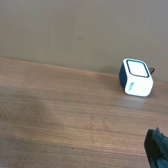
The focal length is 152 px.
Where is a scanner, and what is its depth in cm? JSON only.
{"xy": [136, 77], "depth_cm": 49.1}
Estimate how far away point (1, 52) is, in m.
0.62
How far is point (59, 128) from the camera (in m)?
0.34
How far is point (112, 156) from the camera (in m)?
0.29
